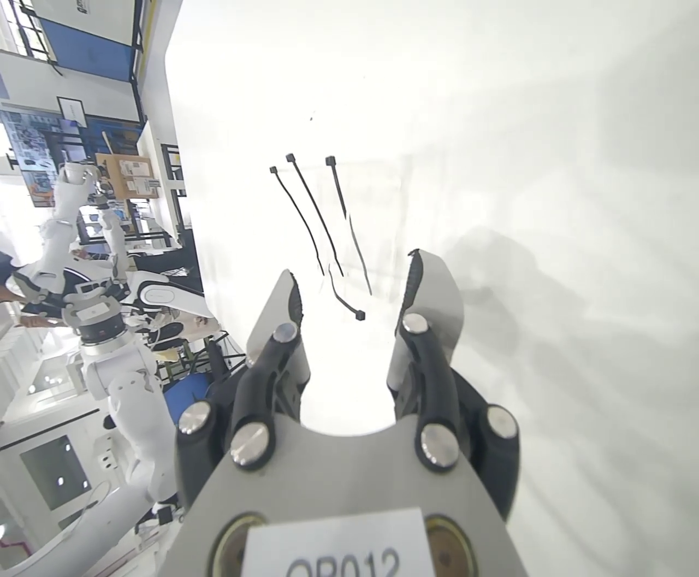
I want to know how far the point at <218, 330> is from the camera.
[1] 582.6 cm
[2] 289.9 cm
2
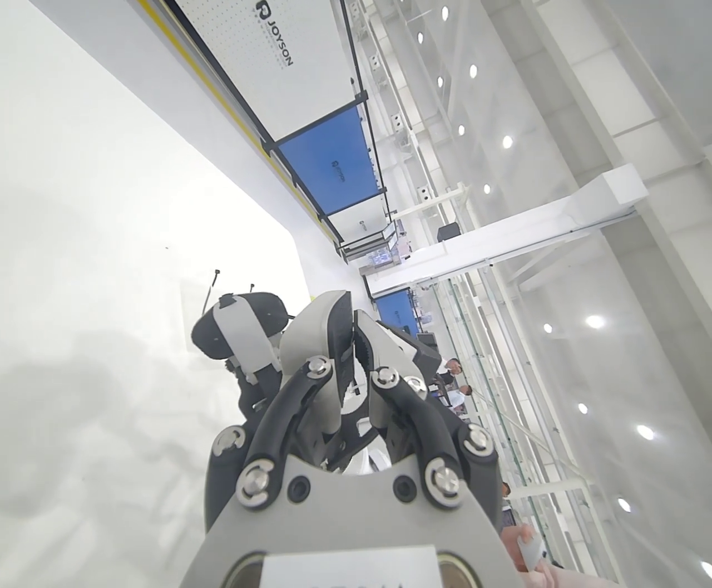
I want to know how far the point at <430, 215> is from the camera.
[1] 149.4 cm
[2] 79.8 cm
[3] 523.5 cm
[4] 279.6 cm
3
